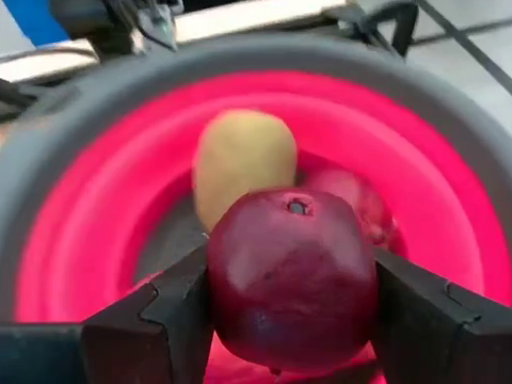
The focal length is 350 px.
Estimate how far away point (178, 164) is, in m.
0.197
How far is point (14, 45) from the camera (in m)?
2.171
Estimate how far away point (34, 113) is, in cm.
16.6
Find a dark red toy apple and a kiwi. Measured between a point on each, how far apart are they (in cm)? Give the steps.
Dark red toy apple: pixel (292, 273), depth ≈ 7.1 cm
Kiwi: pixel (244, 161), depth ≈ 16.0 cm
Gap across the image ≈ 3.3 cm
Depth gap = 16.0 - 7.1 = 8.9 cm
Total distance = sqrt(gap across the image^2 + depth gap^2) = sqrt(3.3^2 + 8.9^2) = 9.5 cm
